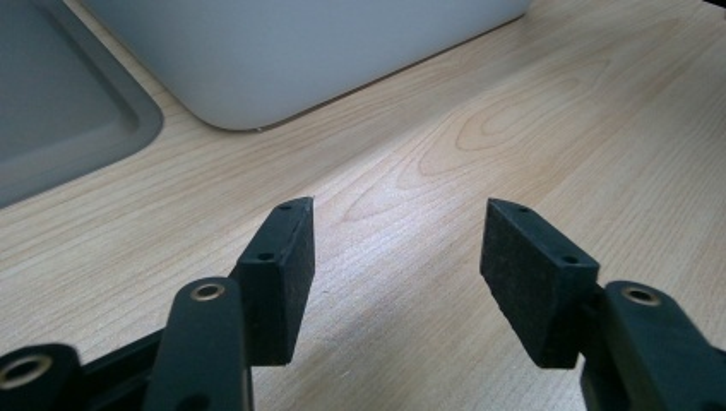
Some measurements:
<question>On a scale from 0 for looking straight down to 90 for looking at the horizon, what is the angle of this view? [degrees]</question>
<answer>41 deg</answer>
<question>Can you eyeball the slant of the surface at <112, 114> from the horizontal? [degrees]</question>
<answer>3 deg</answer>
